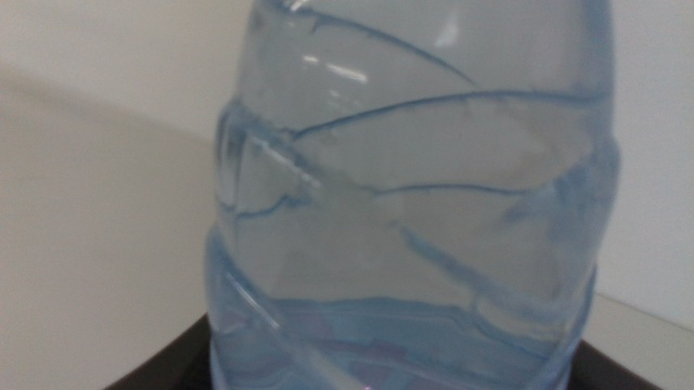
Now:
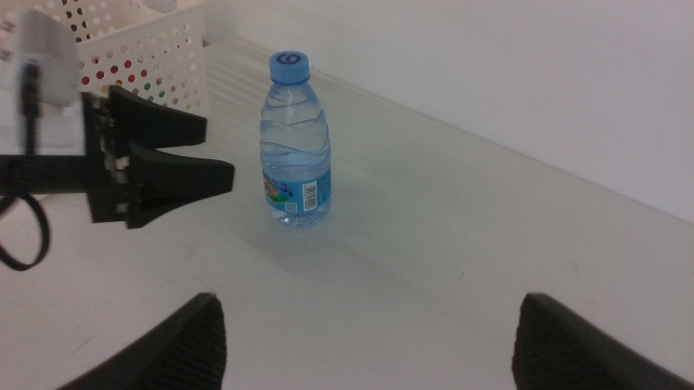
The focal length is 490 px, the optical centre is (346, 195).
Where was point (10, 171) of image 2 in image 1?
moved
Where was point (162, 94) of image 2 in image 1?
out of view
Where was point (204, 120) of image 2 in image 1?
moved
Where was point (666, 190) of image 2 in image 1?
[649, 275]
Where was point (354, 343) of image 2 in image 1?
out of view
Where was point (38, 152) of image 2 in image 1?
moved
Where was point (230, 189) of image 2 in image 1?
moved
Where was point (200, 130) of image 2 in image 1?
moved
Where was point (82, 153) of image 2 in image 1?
moved
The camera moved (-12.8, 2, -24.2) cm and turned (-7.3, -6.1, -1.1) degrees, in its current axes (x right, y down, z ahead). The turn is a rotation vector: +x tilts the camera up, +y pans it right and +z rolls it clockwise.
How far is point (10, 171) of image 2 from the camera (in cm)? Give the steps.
In image 1: it moved, so can't triangulate
Depth ≈ 27.1 cm
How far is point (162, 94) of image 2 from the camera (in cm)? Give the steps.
In image 1: out of view, so can't triangulate
Depth ≈ 56.6 cm
